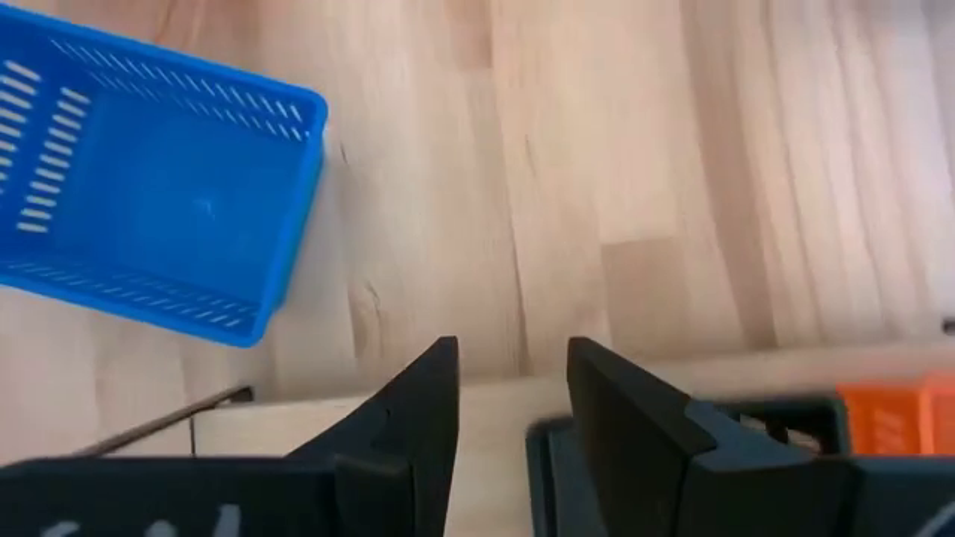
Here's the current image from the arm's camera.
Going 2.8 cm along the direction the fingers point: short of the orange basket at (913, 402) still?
Yes
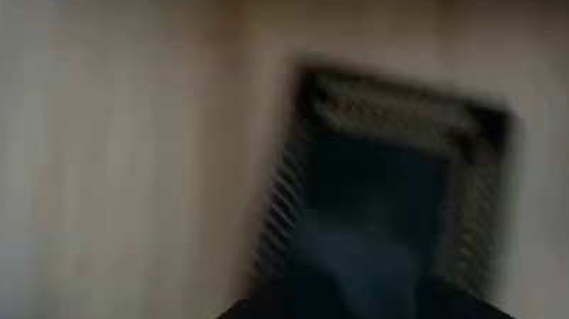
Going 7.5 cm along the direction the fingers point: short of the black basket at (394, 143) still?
Yes
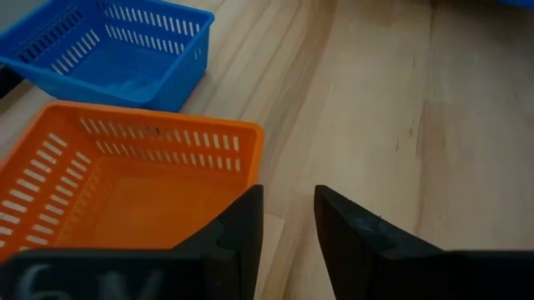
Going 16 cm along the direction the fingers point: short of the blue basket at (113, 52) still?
Yes
